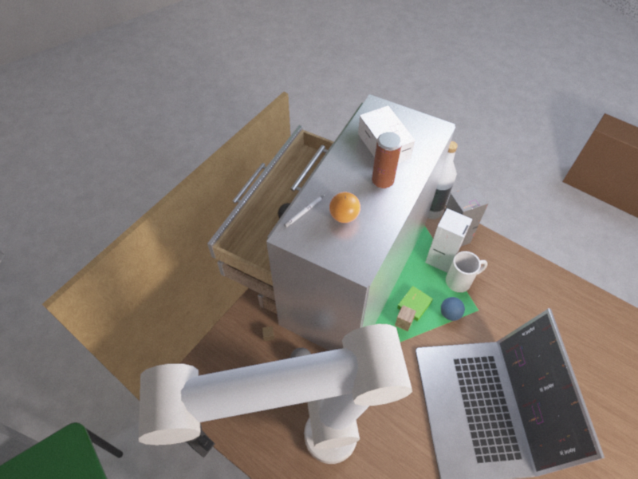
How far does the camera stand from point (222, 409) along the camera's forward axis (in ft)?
2.80

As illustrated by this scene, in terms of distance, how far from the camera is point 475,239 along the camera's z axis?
63.58 inches

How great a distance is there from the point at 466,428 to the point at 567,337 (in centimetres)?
40.9

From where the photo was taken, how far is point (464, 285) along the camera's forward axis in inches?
58.07

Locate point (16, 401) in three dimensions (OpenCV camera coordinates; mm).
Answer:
(-1331, 714, 2256)

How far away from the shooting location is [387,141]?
1.07m

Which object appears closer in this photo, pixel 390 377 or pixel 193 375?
pixel 390 377

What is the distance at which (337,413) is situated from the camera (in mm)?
1011

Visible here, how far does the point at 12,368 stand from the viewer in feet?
7.67

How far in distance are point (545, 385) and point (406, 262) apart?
0.52 meters

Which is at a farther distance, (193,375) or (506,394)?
(506,394)

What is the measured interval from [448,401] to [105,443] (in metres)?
1.36

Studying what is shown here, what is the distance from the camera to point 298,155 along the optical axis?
1557 millimetres

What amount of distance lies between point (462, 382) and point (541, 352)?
214mm

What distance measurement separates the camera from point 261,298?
4.640ft

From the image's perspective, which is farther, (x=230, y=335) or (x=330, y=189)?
(x=230, y=335)

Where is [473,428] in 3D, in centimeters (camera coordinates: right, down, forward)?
(38.8, 47.4, 128.9)
